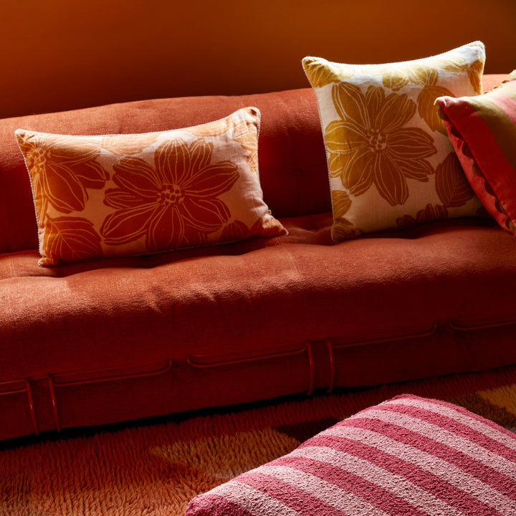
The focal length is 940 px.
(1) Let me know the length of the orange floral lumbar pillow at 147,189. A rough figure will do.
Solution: Roughly 0.6 m
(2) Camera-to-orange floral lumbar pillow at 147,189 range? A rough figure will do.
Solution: Roughly 2.3 m
